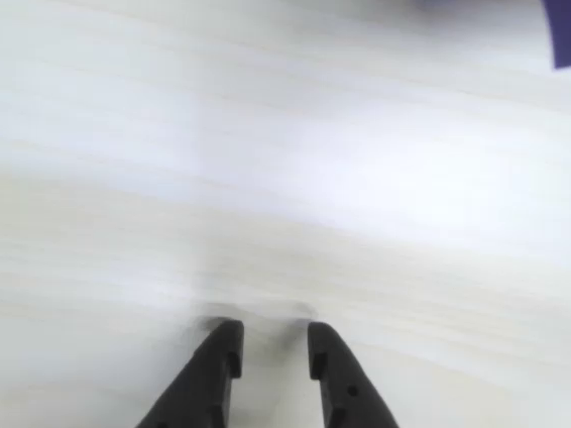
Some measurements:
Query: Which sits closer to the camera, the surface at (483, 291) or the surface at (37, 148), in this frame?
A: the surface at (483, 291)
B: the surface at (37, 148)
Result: B
